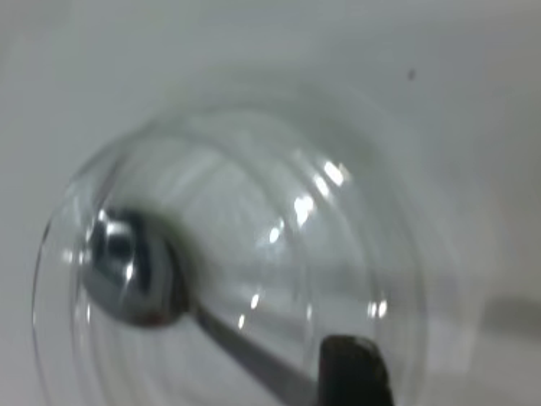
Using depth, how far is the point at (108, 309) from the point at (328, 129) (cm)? roughly 7.2 cm
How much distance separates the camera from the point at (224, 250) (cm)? roughly 19.6 cm
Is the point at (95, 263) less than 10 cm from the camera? no
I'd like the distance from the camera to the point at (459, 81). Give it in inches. roughly 6.5 in
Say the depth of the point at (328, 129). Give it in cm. roughly 18.1 cm
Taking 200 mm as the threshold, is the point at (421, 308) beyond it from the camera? no
